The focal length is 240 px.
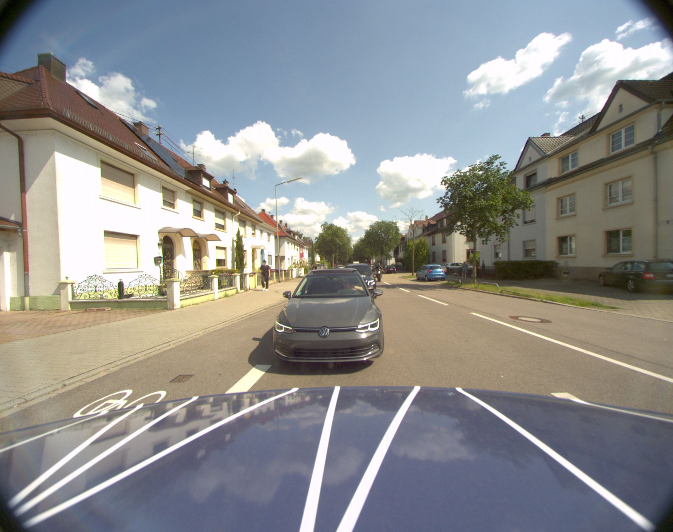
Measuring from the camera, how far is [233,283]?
1213 centimetres

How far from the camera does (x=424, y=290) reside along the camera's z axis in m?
14.8

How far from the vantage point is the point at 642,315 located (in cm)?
729

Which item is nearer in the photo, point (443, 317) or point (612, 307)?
point (443, 317)

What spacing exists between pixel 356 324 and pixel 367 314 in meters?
0.45

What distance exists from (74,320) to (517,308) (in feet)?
47.6

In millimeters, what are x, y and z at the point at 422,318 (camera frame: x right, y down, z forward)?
(2540, 1496, 7071)

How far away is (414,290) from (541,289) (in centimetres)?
701

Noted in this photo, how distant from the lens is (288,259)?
40680 millimetres

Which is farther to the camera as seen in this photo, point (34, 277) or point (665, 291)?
point (665, 291)

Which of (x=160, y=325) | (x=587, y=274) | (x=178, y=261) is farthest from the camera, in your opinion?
(x=587, y=274)

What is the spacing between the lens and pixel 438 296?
11940mm

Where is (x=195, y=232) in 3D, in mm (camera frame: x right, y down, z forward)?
(-9160, -2298, 15193)

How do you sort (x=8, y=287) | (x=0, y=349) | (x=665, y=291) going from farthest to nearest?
(x=665, y=291)
(x=8, y=287)
(x=0, y=349)

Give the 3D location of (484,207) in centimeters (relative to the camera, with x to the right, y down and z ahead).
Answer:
(798, -330, 1287)

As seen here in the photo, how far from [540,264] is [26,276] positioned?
92.0 ft

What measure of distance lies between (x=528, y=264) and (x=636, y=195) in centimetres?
653

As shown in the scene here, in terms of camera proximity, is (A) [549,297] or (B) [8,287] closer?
(B) [8,287]

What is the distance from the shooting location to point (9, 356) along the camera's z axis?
432 centimetres

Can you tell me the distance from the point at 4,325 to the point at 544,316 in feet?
50.9

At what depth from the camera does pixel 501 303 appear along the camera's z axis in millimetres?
9600

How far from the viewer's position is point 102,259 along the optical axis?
30.8ft

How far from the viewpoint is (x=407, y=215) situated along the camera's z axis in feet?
85.5
